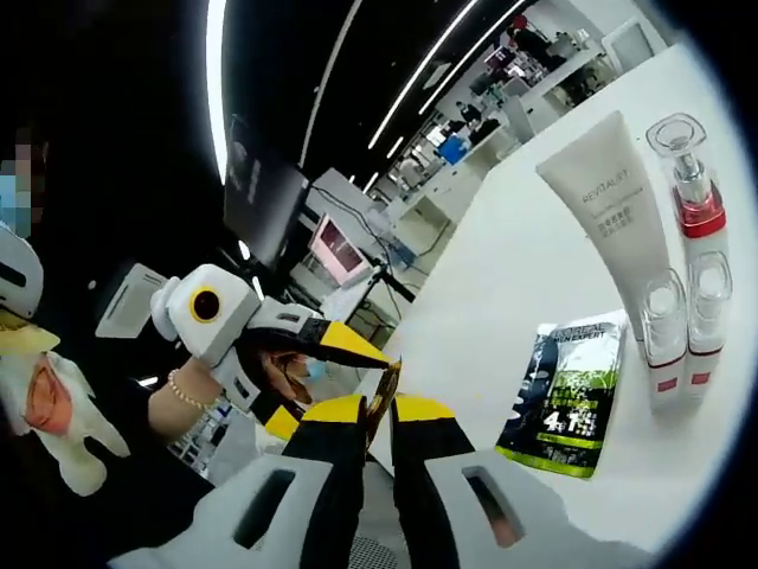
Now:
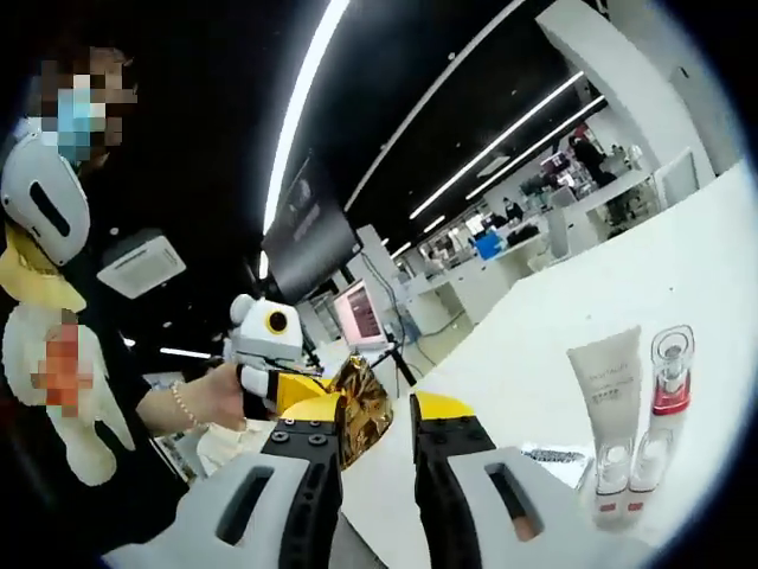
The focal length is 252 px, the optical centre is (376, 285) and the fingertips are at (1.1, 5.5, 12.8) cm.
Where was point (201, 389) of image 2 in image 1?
[190, 375]
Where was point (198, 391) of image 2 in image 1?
[188, 377]
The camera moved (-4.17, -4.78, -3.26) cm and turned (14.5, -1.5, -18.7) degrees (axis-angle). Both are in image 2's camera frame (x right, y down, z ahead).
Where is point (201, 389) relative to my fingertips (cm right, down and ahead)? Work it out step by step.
In image 1: (190, 375)
Lens distortion: too large to triangulate
Depth by eye: about 23.8 cm
Right of the camera: about -21.7 cm
Down from the camera: about 13.0 cm
Offset = (right, down, depth) - fingertips = (-21.7, 13.0, 23.8) - (1.1, 5.5, 12.8) = (-22.8, 7.5, 11.0) cm
If I closed now, would that point be between the fingertips? no
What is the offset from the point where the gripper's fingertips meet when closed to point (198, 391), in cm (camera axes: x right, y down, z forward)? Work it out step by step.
In image 1: (188, 377)
Lens distortion: too large to triangulate
Depth by eye: about 23.4 cm
Right of the camera: about -22.1 cm
Down from the camera: about 13.3 cm
Offset = (right, down, depth) - fingertips = (-22.1, 13.3, 23.4) - (1.1, 5.5, 12.8) = (-23.2, 7.8, 10.6) cm
If I closed now, would that point be between the fingertips? no
